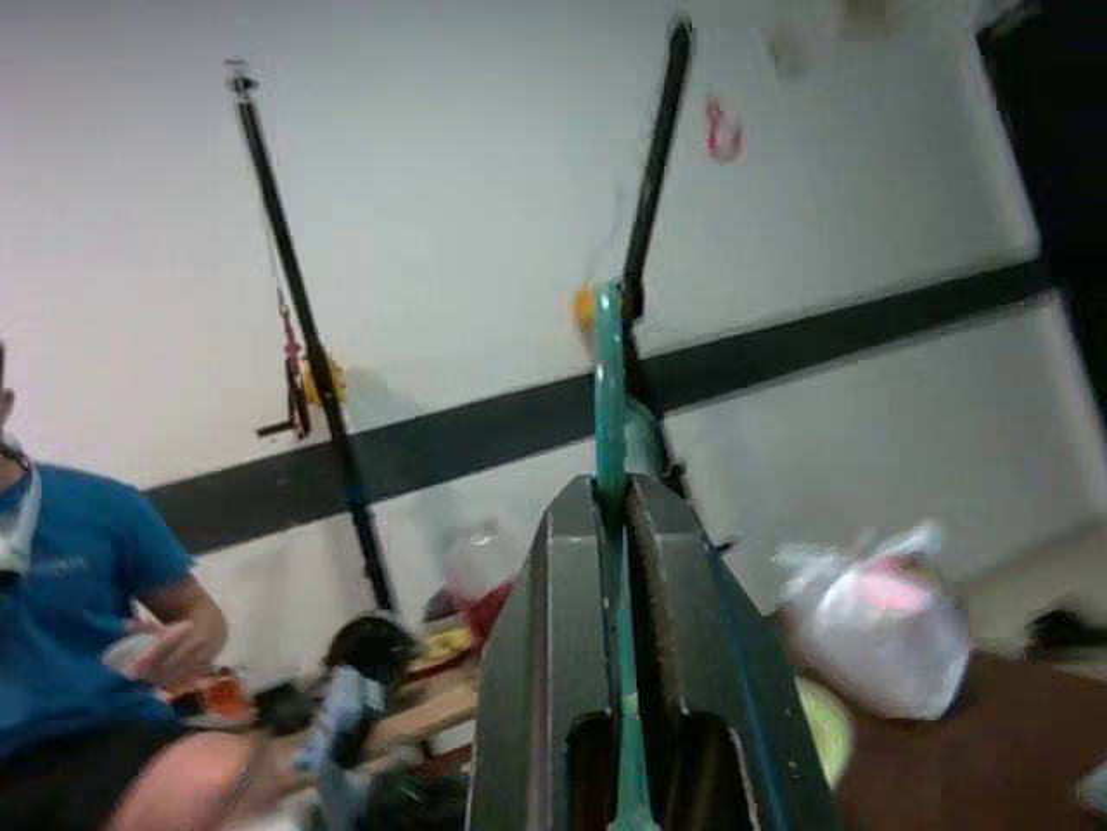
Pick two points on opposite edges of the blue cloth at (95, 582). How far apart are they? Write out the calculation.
Actual size ≈ 37.7 cm
Opposite edges: (78, 731), (107, 480)
Size in pixels = √((107 - 78)² + (731 - 480)²) = 253 px
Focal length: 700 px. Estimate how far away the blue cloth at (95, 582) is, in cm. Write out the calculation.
Distance from the camera = focal length · actual size / size in pixels = 700 · 37.7 / 253 = 104.3 cm
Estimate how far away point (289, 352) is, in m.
1.626
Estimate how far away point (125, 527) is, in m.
1.125
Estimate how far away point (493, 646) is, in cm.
7.6
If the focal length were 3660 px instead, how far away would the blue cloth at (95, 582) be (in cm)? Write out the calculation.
Distance from the camera = focal length · actual size / size in pixels = 3660 · 37.7 / 253 = 545.4 cm
